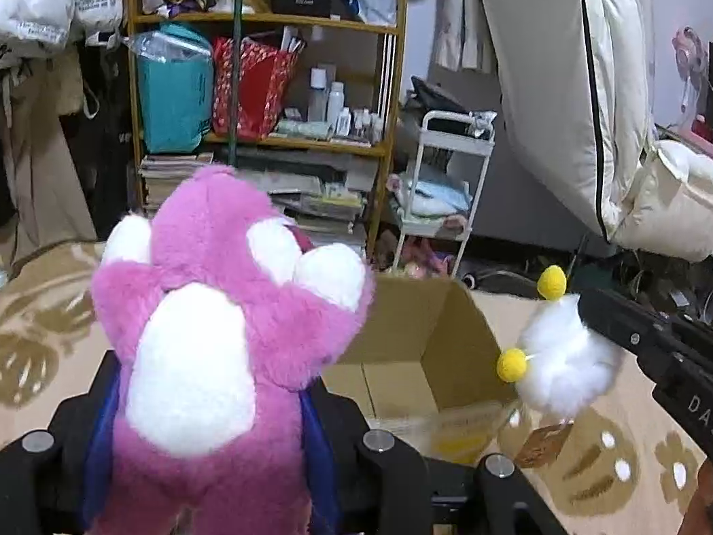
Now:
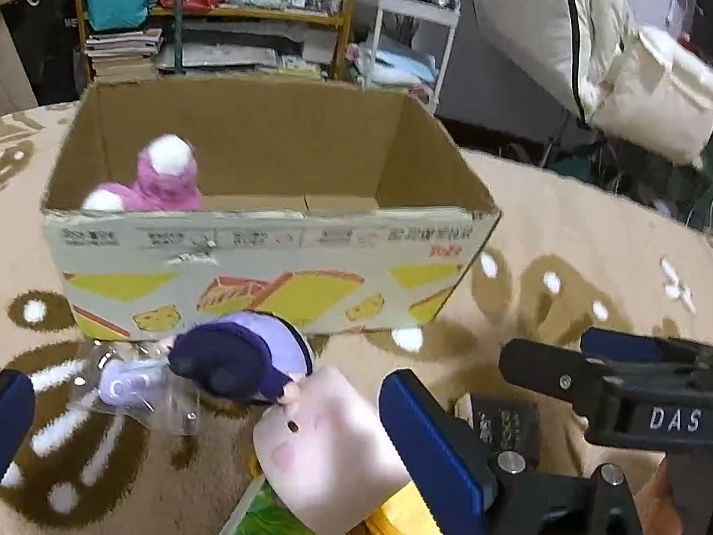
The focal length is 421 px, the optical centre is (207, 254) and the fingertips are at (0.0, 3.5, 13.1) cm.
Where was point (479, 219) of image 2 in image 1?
[507, 406]
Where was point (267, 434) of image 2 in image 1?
out of view
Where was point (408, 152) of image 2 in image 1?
[451, 331]
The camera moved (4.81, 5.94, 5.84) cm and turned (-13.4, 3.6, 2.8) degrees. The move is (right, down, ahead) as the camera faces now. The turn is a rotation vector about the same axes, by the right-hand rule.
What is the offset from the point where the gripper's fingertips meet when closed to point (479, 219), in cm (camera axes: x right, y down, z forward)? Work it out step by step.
In image 1: (507, 406)
Lens distortion: too large to triangulate
Estimated depth ≈ 19.5 cm
Right of the camera ≈ 14.9 cm
Down from the camera ≈ -1.9 cm
Offset = (right, down, depth) − fingertips = (14.9, -1.9, 19.5) − (0.0, 3.5, 13.1) = (14.9, -5.4, 6.4) cm
Between the fingers? no
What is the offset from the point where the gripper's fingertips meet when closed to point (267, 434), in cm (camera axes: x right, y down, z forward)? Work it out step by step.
In image 1: out of view, so can't triangulate
Estimated depth ≈ 17.3 cm
Right of the camera ≈ 2.6 cm
Down from the camera ≈ 8.0 cm
Offset = (right, down, depth) − fingertips = (2.6, 8.0, 17.3) − (0.0, 3.5, 13.1) = (2.6, 4.5, 4.2) cm
Between the fingers? no
